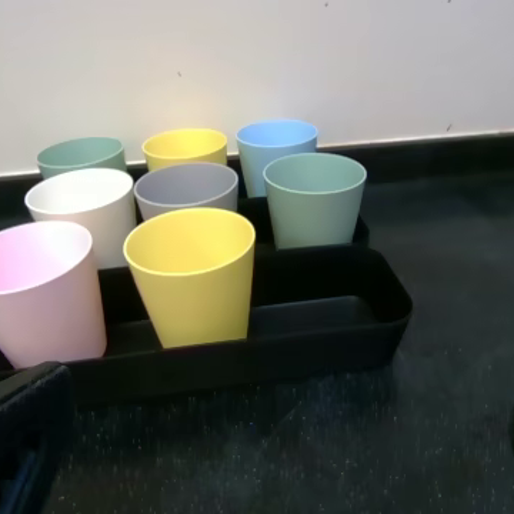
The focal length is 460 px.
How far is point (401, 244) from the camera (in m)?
0.419
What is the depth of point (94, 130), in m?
0.457
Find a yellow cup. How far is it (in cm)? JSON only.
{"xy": [187, 249], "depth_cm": 30.3}
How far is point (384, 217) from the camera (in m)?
0.461
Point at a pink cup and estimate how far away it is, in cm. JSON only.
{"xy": [29, 257], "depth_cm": 28.9}
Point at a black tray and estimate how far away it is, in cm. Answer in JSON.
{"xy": [330, 311], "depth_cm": 33.5}
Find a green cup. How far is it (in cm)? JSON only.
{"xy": [314, 180], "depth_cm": 37.3}
